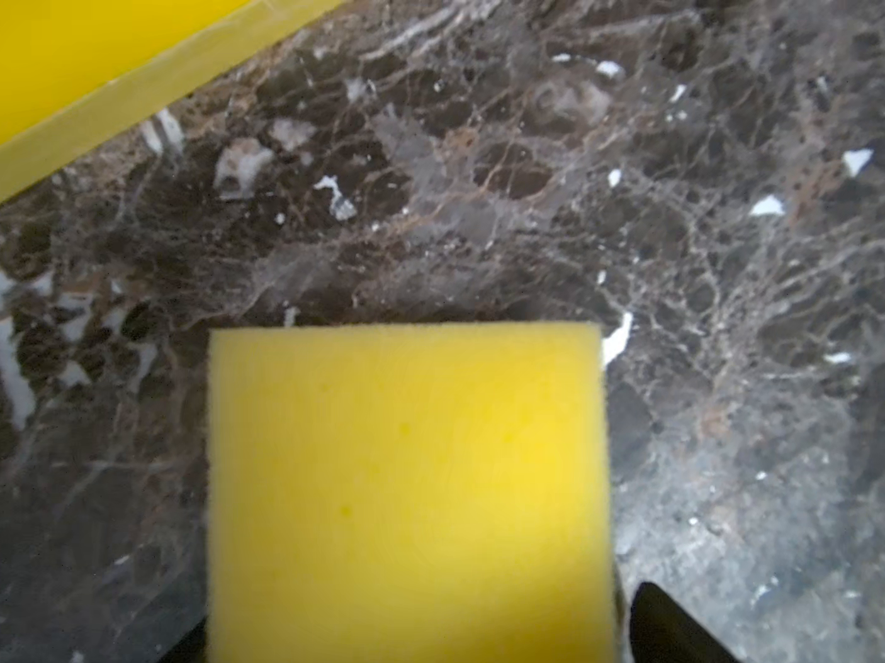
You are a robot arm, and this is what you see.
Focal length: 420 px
(1) How far is the yellow sponge from my fingertips? Roughly is fine.
Solution: 3 centimetres
